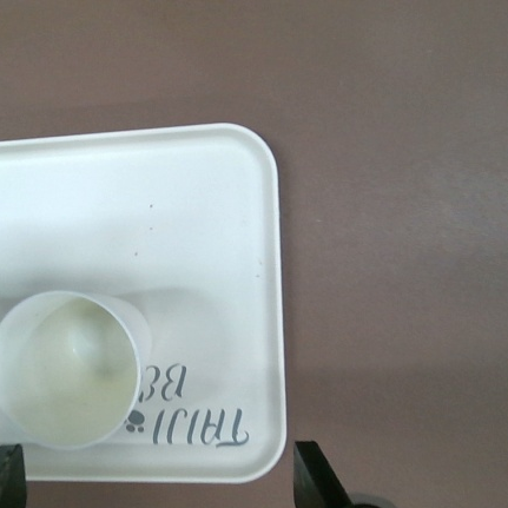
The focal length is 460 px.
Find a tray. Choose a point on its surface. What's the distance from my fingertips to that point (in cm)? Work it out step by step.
Where the fingertips would meet: pixel (159, 450), depth ~ 16.4 cm
Tray: pixel (158, 218), depth ~ 29.0 cm
Forward = object depth - fingertip depth = 29.0 - 16.4 = 12.6 cm
Right of the fingertips ~ -0.9 cm
Down from the fingertips ~ -10.2 cm
Total distance = sqrt(forward**2 + right**2 + down**2) = sqrt(12.6**2 + (-0.9)**2 + (-10.2)**2) = 16.2 cm
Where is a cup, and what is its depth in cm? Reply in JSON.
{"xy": [66, 354], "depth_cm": 29.3}
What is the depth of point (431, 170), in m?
0.27
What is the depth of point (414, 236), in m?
0.28
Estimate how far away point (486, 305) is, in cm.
27.4
